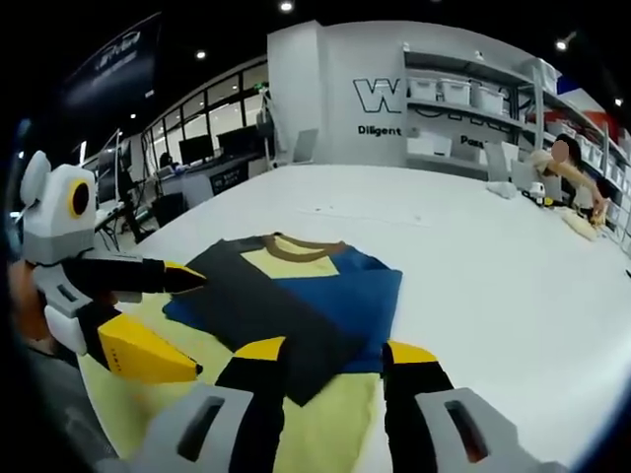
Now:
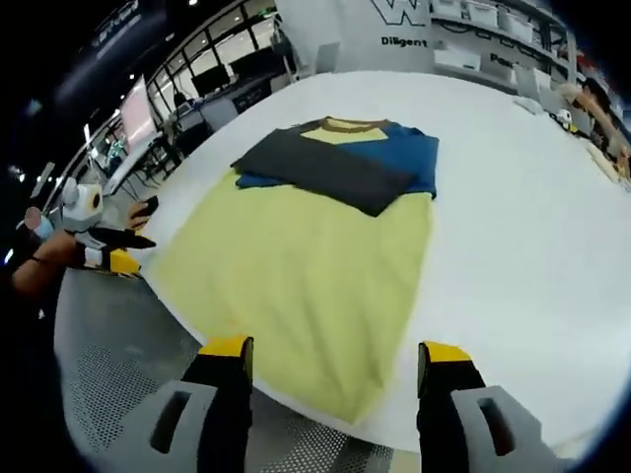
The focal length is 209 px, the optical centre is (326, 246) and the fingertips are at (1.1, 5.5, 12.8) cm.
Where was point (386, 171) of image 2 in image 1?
[327, 332]
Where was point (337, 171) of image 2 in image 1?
[266, 327]
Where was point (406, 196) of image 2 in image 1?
[346, 377]
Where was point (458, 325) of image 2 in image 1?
out of view
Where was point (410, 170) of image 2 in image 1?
[358, 331]
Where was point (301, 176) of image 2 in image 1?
[225, 326]
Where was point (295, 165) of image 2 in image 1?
[222, 305]
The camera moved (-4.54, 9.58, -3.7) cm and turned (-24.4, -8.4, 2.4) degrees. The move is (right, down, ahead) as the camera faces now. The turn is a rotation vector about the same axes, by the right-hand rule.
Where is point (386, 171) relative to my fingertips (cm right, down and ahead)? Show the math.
Match in image 1: (327, 332)
Lens distortion: too large to triangulate
Depth ≈ 24.7 cm
Right of the camera ≈ 7.7 cm
Down from the camera ≈ -9.6 cm
From the fingertips = (right, down, depth) - fingertips = (7.7, -9.6, 24.7) - (1.1, 5.5, 12.8) = (6.6, -15.1, 11.9) cm
Is that point where the fingertips would close? no
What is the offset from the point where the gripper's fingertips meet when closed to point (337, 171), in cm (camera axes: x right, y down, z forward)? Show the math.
Match in image 1: (266, 327)
Lens distortion: too large to triangulate
Depth ≈ 26.6 cm
Right of the camera ≈ 1.5 cm
Down from the camera ≈ -10.0 cm
From the fingertips = (right, down, depth) - fingertips = (1.5, -10.0, 26.6) - (1.1, 5.5, 12.8) = (0.4, -15.5, 13.8) cm
Is that point where the fingertips would close? no
